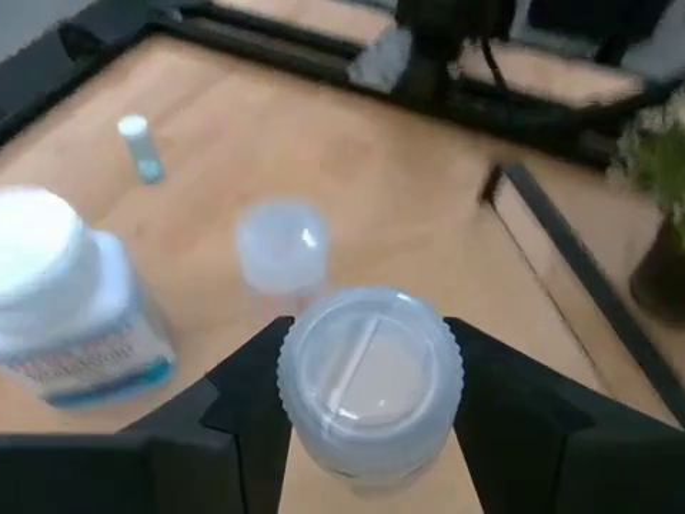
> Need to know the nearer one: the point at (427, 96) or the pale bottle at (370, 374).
The pale bottle at (370, 374)
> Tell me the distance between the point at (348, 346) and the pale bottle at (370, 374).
0.7 centimetres
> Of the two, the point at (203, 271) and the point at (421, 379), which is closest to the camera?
The point at (421, 379)
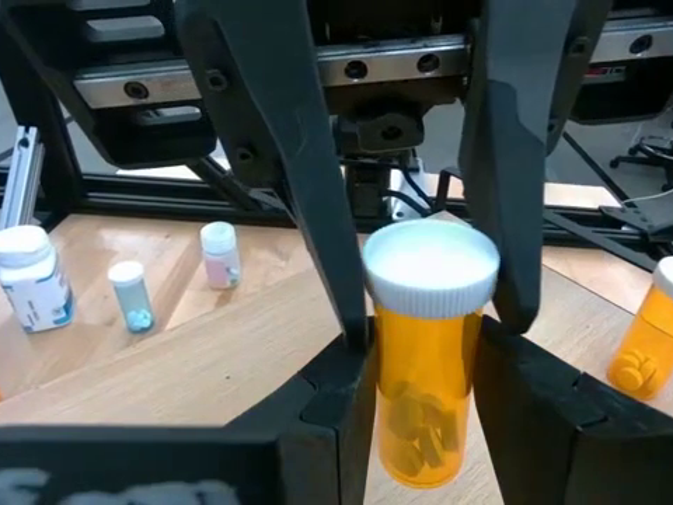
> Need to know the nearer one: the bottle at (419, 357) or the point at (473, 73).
The bottle at (419, 357)
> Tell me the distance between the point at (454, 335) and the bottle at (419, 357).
0.8 centimetres
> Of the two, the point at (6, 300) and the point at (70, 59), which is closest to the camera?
The point at (70, 59)
